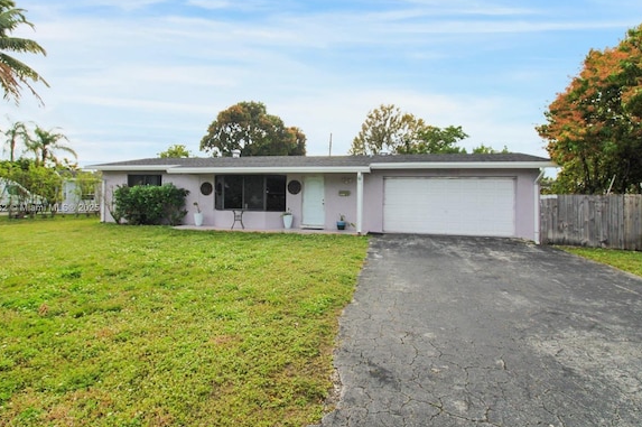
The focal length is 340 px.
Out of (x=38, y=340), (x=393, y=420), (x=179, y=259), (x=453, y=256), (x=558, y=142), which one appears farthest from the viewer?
(x=558, y=142)

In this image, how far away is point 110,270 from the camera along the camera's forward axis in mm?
5584

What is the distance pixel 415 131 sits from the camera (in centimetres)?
3016

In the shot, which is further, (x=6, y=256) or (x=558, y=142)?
(x=558, y=142)

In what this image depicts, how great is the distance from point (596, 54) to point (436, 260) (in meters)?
9.58

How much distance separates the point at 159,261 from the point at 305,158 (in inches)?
352

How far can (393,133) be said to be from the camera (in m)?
30.8

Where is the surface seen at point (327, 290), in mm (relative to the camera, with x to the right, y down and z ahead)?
(89, 1065, 4769)

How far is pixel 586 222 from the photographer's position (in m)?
9.55

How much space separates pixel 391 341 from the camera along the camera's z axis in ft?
10.8

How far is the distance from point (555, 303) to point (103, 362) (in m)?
5.11

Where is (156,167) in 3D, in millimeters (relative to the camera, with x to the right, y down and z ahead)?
(-6354, -1777, 13100)

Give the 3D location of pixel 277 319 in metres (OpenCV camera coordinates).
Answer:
(-0.46, 1.12, 3.63)

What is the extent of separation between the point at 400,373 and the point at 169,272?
165 inches

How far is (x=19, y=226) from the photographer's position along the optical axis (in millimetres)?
12175

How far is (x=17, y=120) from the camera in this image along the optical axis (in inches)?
889

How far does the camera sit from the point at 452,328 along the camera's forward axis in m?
3.61

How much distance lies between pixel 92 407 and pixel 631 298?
6289 millimetres

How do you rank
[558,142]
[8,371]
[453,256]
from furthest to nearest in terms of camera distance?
[558,142] → [453,256] → [8,371]

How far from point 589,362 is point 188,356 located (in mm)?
3322

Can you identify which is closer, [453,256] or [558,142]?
[453,256]

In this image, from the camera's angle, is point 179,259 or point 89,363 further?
point 179,259

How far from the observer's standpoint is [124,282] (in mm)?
4928
